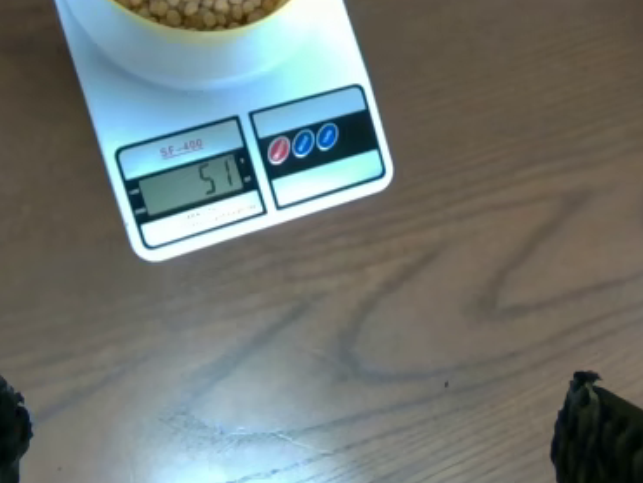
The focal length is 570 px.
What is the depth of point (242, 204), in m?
0.307
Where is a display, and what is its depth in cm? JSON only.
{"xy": [174, 190], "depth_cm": 29.9}
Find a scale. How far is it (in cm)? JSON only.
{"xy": [247, 155], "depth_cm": 30.7}
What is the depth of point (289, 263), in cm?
32.6
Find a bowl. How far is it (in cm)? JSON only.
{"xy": [185, 59], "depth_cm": 26.3}
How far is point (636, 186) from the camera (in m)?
0.379
